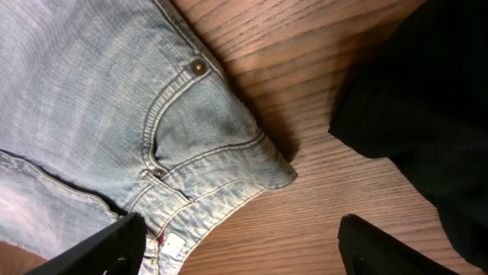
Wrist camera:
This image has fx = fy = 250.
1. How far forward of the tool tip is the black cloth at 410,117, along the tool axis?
about 1.8 in
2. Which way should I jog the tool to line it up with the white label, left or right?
left
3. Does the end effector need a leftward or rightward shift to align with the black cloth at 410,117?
right
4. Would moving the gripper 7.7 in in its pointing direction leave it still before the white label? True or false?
false
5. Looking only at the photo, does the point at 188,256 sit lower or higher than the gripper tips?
lower
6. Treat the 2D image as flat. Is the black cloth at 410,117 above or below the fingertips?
above
